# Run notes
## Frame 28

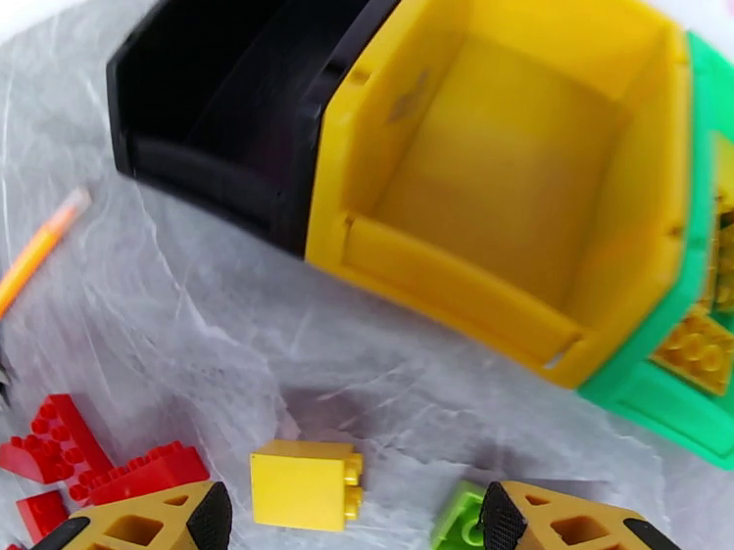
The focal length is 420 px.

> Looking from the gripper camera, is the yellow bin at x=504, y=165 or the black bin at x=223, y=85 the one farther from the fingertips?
the black bin
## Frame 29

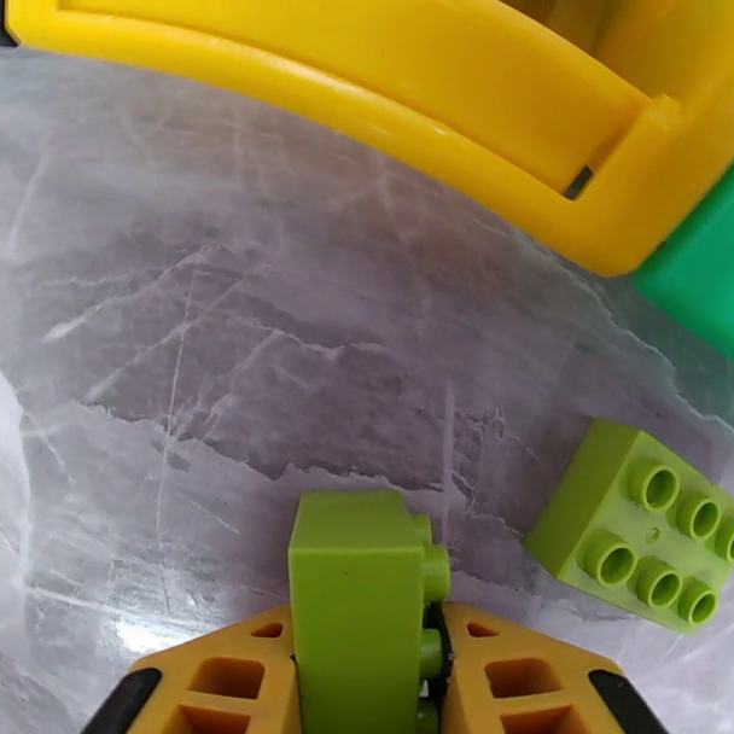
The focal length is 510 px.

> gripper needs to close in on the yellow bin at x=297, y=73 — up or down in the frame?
up
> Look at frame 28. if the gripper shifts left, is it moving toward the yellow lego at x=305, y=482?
yes
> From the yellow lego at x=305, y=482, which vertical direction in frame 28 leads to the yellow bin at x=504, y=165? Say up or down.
up
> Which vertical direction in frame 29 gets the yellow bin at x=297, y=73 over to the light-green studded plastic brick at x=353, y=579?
down
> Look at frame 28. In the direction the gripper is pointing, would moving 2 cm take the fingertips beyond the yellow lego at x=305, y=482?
no
